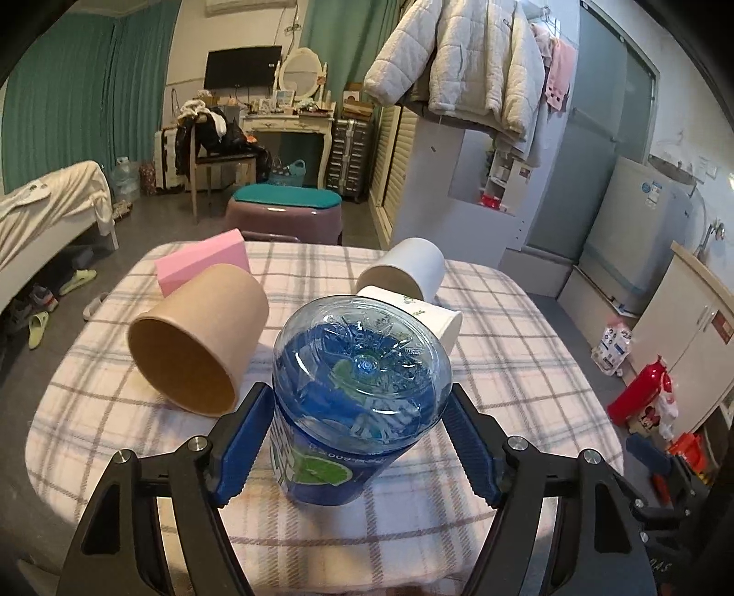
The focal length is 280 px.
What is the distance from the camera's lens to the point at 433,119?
85.5 centimetres

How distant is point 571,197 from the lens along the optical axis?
44.69 inches

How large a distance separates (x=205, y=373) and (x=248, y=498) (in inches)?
3.98

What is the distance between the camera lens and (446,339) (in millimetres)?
202

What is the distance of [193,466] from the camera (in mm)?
60

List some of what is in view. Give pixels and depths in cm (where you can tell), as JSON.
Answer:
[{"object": "plaid tablecloth", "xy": [504, 366], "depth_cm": 26.2}, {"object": "pink block", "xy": [201, 266]}, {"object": "brown paper cup", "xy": [197, 344]}, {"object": "clear blue plastic cup", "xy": [358, 385]}]

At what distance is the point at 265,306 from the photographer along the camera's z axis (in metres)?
0.218

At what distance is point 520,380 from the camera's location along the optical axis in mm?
249

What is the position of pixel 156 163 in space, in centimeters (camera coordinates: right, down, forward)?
(-187.9, -140.7, 186.7)

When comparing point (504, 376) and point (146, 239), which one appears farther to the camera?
point (146, 239)

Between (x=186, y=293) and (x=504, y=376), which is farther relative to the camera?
(x=504, y=376)

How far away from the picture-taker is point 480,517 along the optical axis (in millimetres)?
141

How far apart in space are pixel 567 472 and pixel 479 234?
4.529 feet

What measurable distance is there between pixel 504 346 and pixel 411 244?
15.7 cm

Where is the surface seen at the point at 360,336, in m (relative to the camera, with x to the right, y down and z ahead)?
(0.002, 0.008, 0.106)

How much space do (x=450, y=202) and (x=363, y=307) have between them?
4.016 ft

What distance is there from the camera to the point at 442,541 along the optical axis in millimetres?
128

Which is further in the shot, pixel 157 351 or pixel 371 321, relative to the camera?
pixel 157 351
